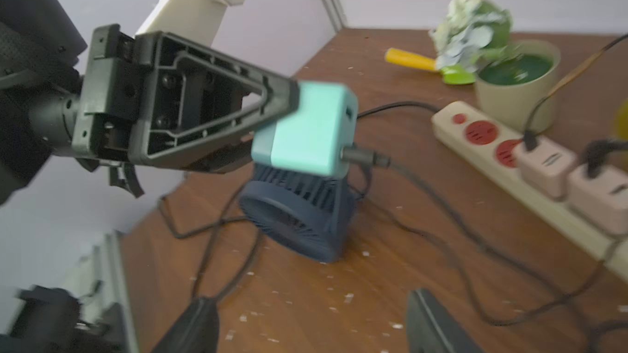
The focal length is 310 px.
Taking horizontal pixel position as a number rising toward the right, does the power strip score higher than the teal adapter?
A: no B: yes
B
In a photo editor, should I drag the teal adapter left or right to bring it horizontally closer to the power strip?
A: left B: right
B
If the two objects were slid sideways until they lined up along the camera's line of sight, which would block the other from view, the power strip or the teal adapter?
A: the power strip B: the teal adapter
B
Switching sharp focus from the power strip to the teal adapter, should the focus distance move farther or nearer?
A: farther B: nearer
B
